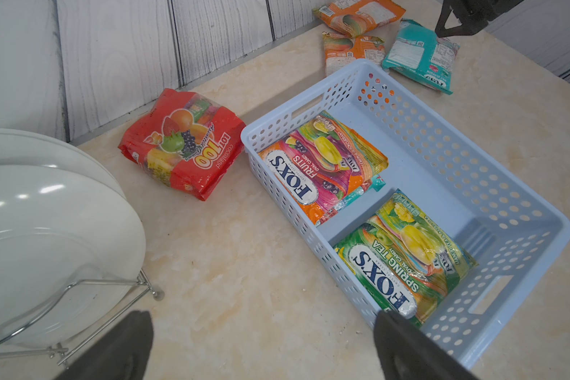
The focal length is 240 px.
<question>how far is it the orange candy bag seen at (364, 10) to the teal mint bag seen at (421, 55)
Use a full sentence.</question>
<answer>Measured in 3D, the distance from the orange candy bag seen at (364, 10) to the teal mint bag seen at (421, 55) is 15.8 cm.</answer>
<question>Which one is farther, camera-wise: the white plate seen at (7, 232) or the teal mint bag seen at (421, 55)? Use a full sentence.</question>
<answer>Depth comparison of the white plate seen at (7, 232) and the teal mint bag seen at (421, 55): the farther is the teal mint bag.</answer>
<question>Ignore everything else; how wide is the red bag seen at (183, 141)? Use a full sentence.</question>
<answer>The estimated width of the red bag seen at (183, 141) is 14.9 cm.</answer>
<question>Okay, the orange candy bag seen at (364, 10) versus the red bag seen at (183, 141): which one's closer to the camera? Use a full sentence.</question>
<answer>Comparing how far the orange candy bag seen at (364, 10) and the red bag seen at (183, 141) are from the camera, the nearer is the red bag.</answer>
